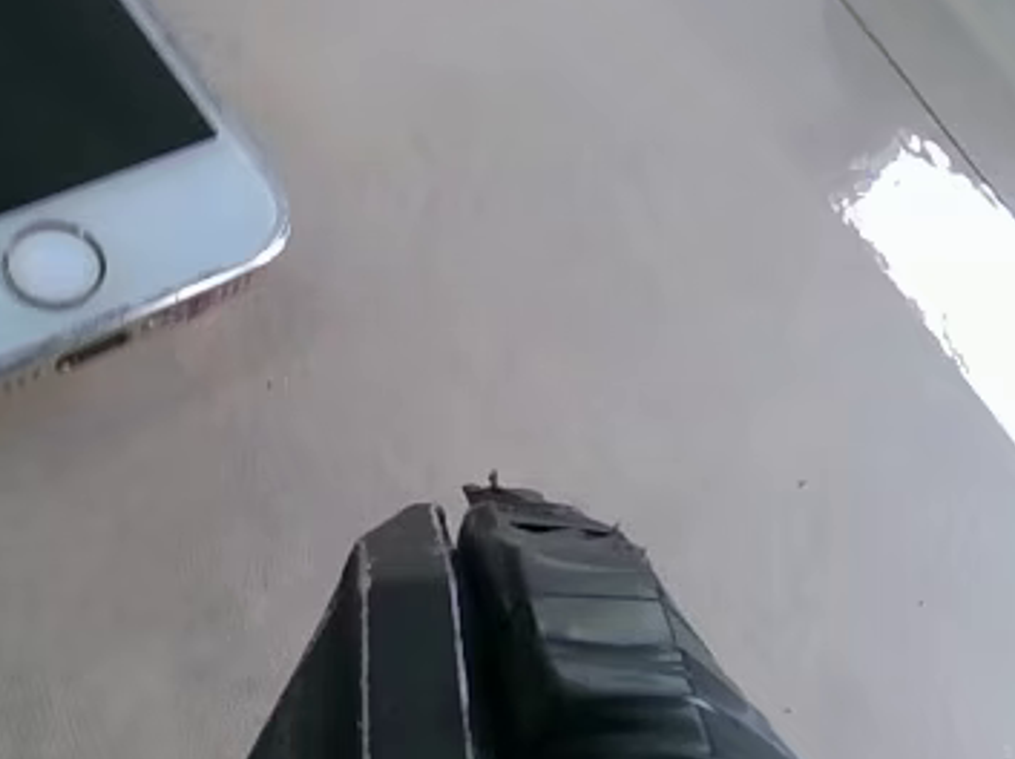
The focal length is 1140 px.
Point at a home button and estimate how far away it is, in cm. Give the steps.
Pixel: (50, 265)
Edge pixels: (1, 265), (104, 265)
Span in pixels = 104 - 1 = 103 px
Real span ≈ 1.1 cm
Distance = focal length · real span / span in pixels = 1140 · 1.1 / 103 = 12.2 cm
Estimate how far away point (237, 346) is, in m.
0.141
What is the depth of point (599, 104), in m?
0.176
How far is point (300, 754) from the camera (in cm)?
6.7
